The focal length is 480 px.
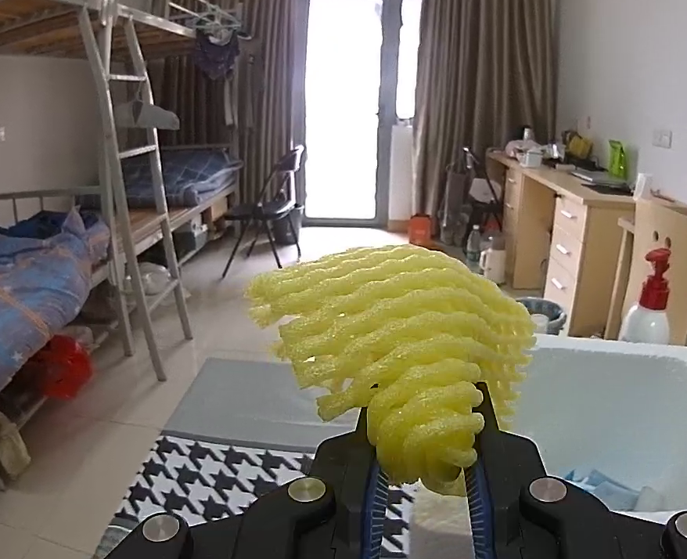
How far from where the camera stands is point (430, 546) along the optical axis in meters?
0.156

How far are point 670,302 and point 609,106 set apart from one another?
6.498 feet

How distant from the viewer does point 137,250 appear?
212.6 centimetres

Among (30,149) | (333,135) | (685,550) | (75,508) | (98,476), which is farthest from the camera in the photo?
(333,135)

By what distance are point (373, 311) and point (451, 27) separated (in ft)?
12.727

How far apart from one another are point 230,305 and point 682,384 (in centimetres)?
250.2

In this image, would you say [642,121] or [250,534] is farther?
[642,121]

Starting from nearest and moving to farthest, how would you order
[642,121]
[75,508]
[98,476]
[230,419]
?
[230,419] → [75,508] → [98,476] → [642,121]

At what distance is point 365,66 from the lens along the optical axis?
3698 mm

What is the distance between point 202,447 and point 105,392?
5.202 feet

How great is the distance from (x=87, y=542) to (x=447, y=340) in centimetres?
140.6

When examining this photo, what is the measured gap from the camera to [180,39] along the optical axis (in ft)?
8.179

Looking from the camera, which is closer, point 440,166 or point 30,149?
point 30,149

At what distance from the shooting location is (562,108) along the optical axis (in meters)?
3.303

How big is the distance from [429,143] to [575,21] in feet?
4.938

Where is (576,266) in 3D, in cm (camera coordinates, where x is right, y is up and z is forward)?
(96.3, 5.2, 184.2)

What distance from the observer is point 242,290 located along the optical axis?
2.779 metres

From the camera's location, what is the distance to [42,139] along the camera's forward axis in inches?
98.91

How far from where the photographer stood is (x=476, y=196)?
3.180 m

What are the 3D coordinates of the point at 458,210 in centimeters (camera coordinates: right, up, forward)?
(80.9, 48.8, 334.0)

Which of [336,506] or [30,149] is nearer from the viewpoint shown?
[336,506]

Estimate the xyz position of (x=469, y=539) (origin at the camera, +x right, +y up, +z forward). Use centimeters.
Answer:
(4.1, -9.3, 14.9)

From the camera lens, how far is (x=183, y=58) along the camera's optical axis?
3579 mm
